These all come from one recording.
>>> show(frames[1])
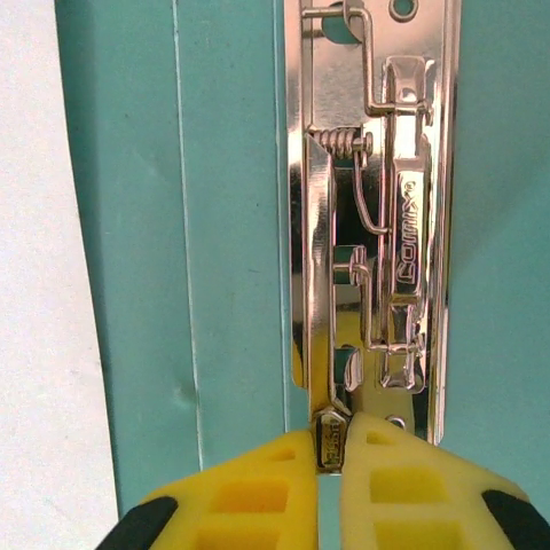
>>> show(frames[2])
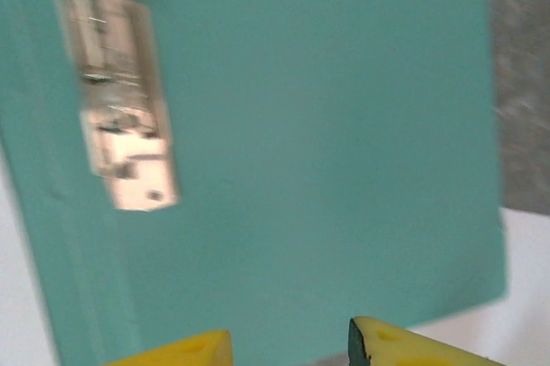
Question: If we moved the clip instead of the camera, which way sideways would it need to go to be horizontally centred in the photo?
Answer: right

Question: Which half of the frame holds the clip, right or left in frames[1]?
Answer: right

